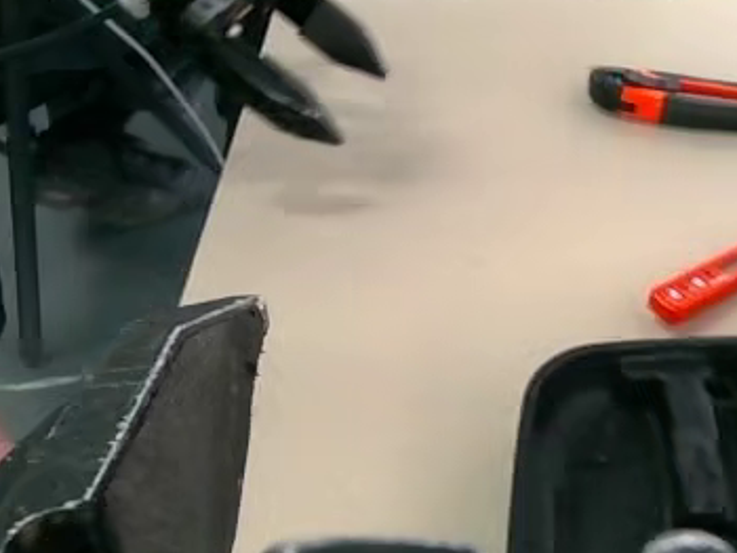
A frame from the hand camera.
1. What's the camera's distance to the point at (289, 249)? Measure in cm.
Roughly 40.2 centimeters.
2. Estimate the distance that separates the point at (382, 112) and the point at (144, 453). Measure in cm.
Roughly 42.9 centimeters.
3. How far is the point at (310, 253) from me, looking through this camera? Measure in cm.
Roughly 39.9 centimeters.
4. Please tell me the depth of the point at (630, 144) as seen from the camera. Measure in cm.
Roughly 43.7 centimeters.
5. Out of the point at (382, 112) and the point at (17, 478), which one is the farther away?
The point at (382, 112).
6. What's the range from the camera to the point at (144, 453)? Measure in cm.
Roughly 6.8 centimeters.
7. What's the depth to the point at (121, 364)? Measure in cm.
Roughly 7.5 centimeters.
